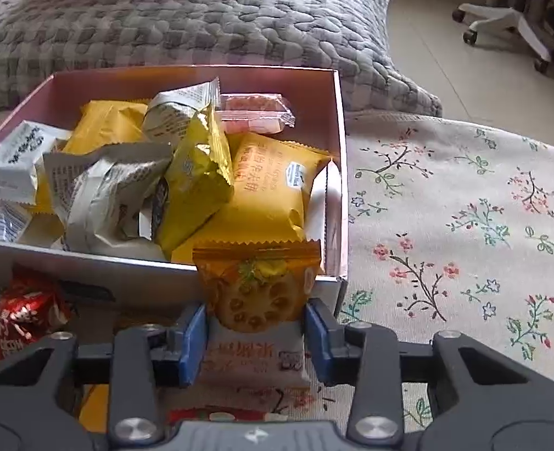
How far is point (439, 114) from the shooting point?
0.344 meters

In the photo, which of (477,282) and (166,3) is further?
(166,3)

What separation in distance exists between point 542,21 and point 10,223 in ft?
6.998

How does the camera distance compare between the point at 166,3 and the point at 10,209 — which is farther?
the point at 166,3

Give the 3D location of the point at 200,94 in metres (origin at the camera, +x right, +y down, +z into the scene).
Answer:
(-0.050, -0.086, 0.258)

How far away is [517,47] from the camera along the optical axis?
1.447 m

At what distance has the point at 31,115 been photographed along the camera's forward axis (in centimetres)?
29.0

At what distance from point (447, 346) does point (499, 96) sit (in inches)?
51.53

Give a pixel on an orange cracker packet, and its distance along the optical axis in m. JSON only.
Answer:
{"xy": [255, 297], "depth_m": 0.131}

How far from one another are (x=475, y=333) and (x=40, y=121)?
362 mm

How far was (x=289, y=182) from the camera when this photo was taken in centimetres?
20.7

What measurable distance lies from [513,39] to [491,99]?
2.324 feet

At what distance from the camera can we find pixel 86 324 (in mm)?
196

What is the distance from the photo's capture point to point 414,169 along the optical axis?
29.4cm

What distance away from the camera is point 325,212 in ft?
0.817

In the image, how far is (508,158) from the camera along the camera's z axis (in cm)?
31.5

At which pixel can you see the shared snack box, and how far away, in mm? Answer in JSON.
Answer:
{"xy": [125, 275], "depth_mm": 175}

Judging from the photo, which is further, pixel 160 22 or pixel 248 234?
pixel 160 22

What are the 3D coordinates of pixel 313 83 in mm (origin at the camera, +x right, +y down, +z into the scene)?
(29, -110, 304)
